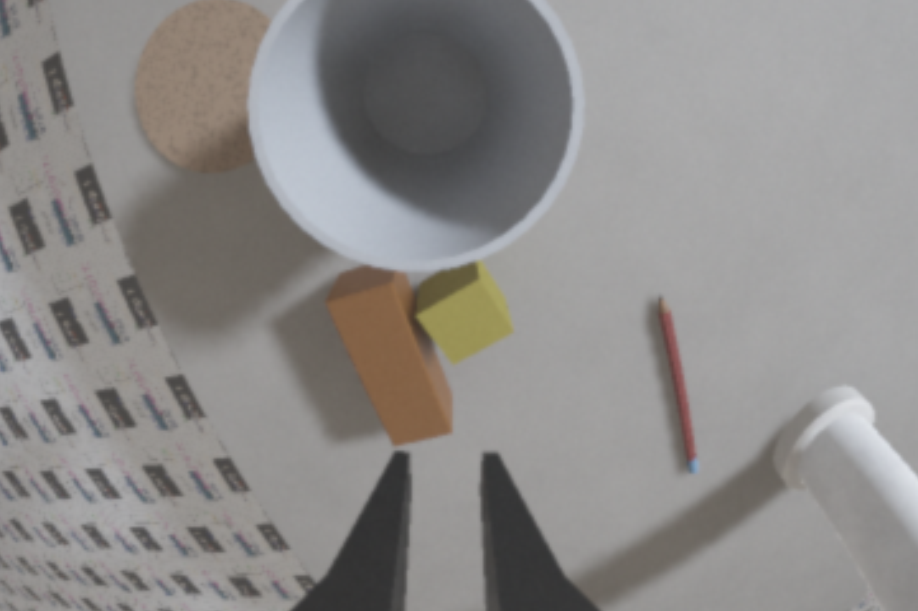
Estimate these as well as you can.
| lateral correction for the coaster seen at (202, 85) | left |
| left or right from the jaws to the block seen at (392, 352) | left |
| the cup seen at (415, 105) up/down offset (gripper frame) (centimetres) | 8 up |
